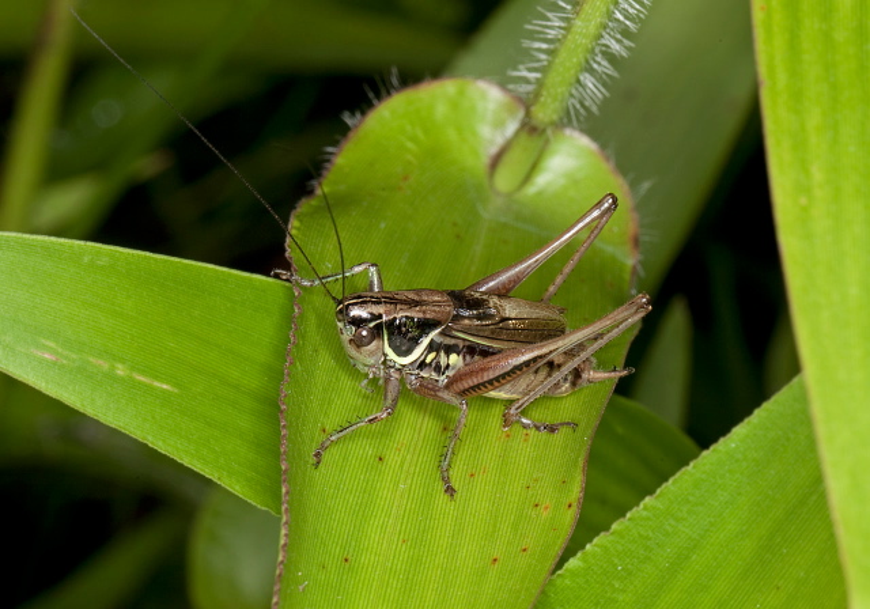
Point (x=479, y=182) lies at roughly 7 centimeters from the camera.
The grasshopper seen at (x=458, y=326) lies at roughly 7 centimeters from the camera.
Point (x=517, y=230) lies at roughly 7 centimeters from the camera.
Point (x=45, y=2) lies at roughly 9 centimeters from the camera.
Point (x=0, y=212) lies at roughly 9 centimeters from the camera.
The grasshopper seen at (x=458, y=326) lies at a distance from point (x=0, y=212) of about 4 centimeters.
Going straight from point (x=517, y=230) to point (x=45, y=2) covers 5 centimeters.
